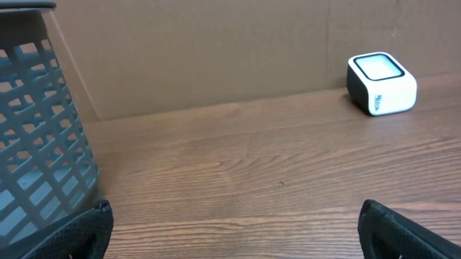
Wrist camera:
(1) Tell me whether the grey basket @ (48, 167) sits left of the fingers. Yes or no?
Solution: yes
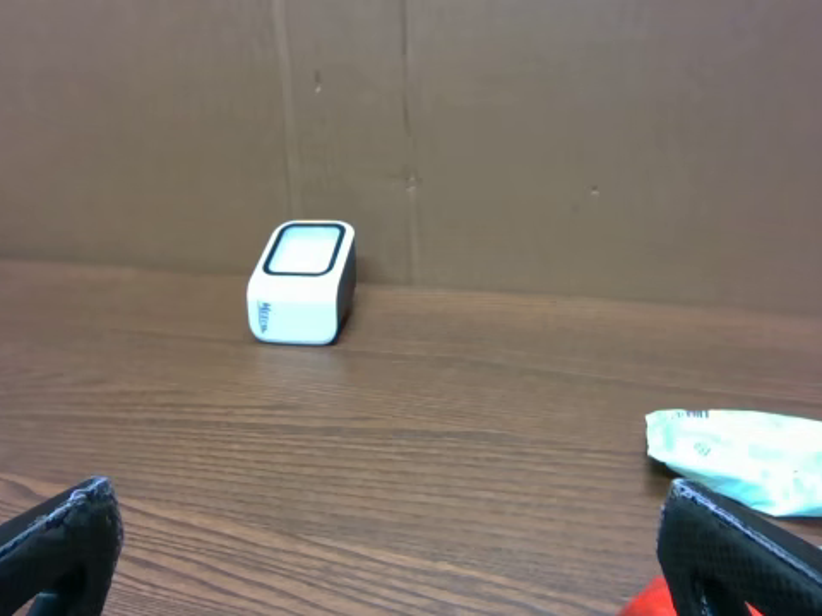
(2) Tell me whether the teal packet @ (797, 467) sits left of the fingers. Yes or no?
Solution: no
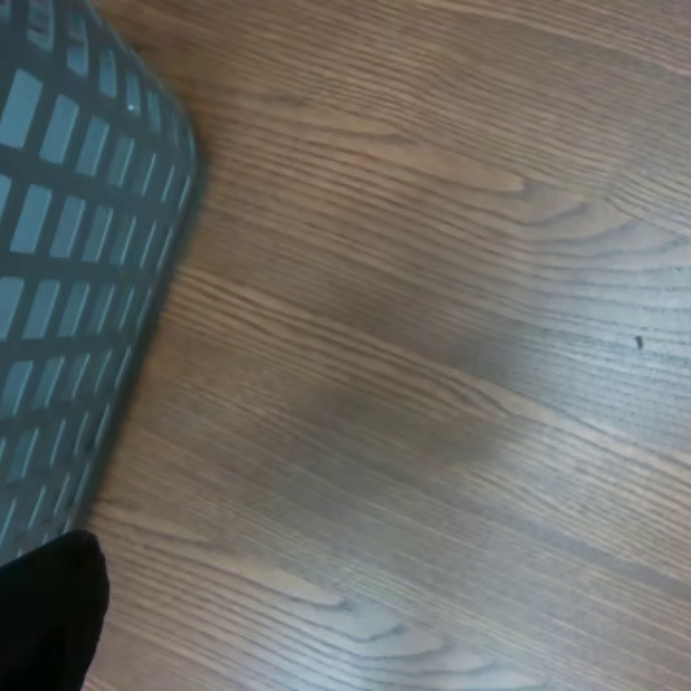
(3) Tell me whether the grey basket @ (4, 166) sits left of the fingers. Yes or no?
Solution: yes
